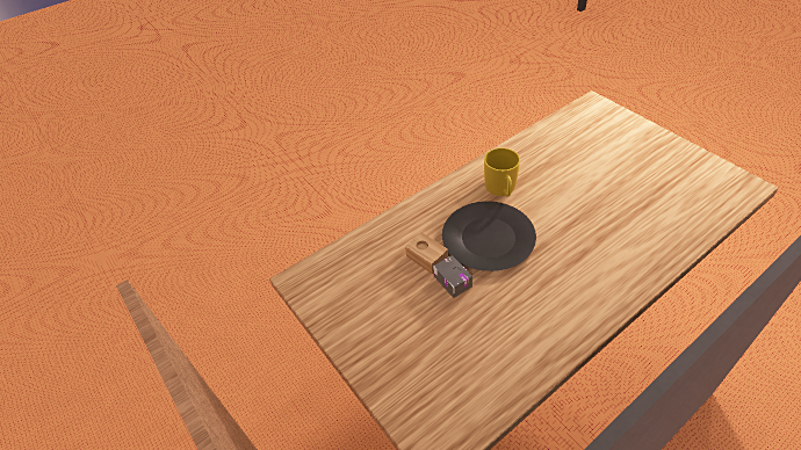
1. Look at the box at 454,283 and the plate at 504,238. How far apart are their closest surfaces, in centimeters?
roughly 1 centimetre
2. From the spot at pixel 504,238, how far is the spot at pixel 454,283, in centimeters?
roughly 19 centimetres
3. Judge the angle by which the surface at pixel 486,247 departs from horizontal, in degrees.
roughly 0 deg
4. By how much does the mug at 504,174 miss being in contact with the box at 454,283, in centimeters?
roughly 22 centimetres
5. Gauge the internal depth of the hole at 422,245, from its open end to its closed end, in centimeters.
roughly 1 centimetre
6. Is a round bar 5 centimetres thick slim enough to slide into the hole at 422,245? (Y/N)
N
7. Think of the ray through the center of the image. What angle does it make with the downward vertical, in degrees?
roughly 43 deg
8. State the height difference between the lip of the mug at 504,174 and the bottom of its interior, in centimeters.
roughly 8 centimetres
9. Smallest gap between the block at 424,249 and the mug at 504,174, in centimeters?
roughly 21 centimetres
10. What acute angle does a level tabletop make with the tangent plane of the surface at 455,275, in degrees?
roughly 0 deg
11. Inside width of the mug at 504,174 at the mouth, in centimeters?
roughly 8 centimetres
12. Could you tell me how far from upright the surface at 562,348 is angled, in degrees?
roughly 90 deg
